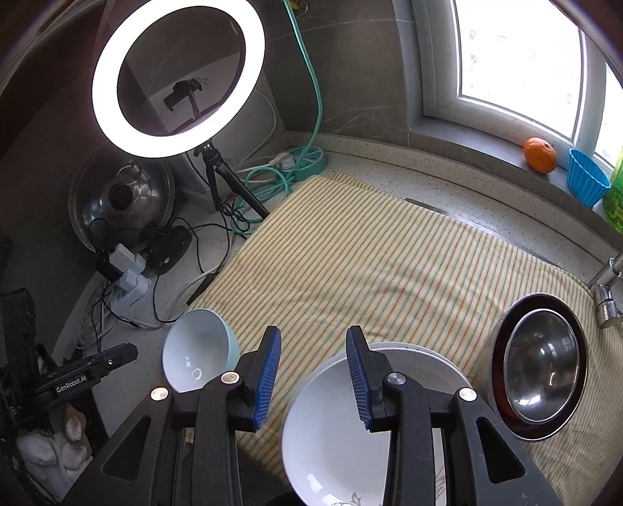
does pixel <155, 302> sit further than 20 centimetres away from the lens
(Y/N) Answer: Y
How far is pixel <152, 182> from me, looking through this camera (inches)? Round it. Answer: 19 inches
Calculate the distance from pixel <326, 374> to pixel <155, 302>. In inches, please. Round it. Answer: 16 inches
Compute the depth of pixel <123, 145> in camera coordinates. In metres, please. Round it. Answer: 0.20 metres
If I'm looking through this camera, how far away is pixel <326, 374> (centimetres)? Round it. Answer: 20 centimetres
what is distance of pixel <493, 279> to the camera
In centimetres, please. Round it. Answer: 25 centimetres
